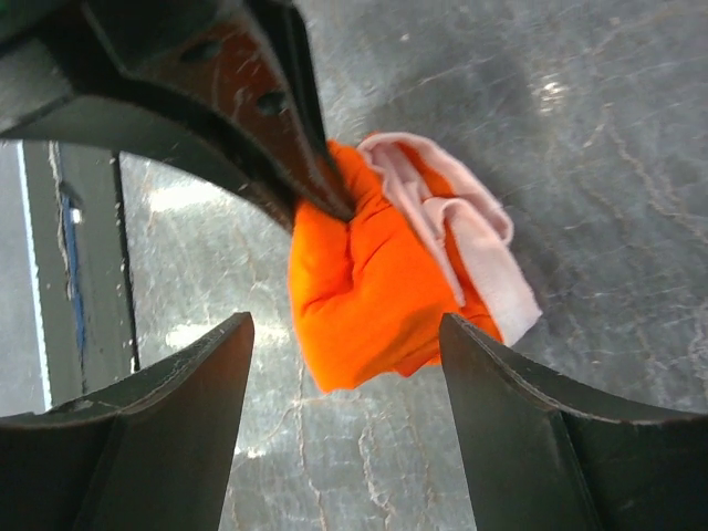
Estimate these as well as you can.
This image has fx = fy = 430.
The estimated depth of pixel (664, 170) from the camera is 151mm.
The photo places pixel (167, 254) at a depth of 283mm.
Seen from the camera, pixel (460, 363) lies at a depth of 124mm.
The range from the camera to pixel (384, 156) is 184mm.
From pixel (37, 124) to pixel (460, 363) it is 113mm.
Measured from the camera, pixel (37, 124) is 77mm away.
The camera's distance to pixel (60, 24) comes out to 72mm.
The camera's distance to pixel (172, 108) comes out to 100mm.
